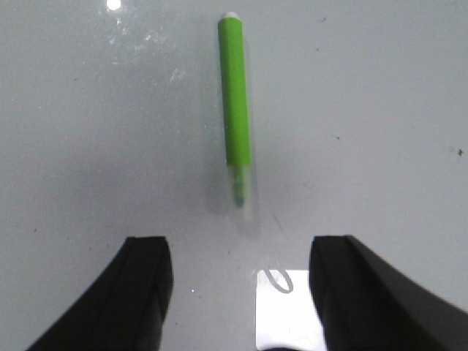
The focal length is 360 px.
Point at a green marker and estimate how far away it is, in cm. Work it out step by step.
Pixel: (229, 25)
Edges: (224, 110), (247, 109)
Size in pixels = sqrt((247 - 224)^2 + (110 - 109)^2) = 23 px
Actual size ≈ 1.6 cm
Depth = focal length * actual size / size in pixels = 360 * 1.6 / 23 = 25.0 cm
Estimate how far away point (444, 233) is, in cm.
23.8
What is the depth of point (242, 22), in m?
0.250
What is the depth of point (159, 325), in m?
0.095
